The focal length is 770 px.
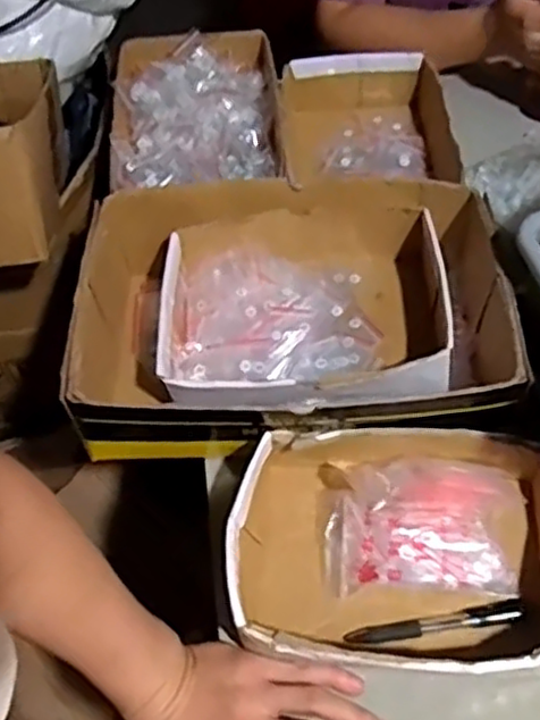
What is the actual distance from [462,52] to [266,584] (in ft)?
2.027

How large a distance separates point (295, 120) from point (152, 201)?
0.273 metres

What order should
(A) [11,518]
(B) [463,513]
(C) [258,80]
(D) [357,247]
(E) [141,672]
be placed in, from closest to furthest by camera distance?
(A) [11,518], (E) [141,672], (B) [463,513], (D) [357,247], (C) [258,80]

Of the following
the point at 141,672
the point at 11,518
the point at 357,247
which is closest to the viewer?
the point at 11,518

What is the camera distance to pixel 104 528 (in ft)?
3.625

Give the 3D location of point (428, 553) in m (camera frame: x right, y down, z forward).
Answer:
(0.115, 0.139, 0.562)

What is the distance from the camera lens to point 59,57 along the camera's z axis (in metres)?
0.855

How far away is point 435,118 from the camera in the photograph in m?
0.808

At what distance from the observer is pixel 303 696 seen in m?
0.527

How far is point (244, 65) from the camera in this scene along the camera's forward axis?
2.799ft

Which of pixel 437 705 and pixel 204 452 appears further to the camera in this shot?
pixel 204 452

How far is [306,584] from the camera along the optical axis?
0.603 metres

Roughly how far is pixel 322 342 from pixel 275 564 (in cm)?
19.5

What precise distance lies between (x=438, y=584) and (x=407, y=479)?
0.077 metres

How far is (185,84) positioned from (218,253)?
23.5cm

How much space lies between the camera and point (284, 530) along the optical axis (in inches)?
24.14

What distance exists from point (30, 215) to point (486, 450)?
0.427 metres

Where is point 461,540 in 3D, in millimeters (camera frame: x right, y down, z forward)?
(140, 131, 565)

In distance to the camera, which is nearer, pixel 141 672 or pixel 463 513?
pixel 141 672

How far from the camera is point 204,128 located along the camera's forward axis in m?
0.805

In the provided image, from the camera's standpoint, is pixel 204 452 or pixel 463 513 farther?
pixel 204 452

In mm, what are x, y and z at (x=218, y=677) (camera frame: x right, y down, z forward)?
(-35, 215, 541)

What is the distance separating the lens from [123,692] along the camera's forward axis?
51.5 cm
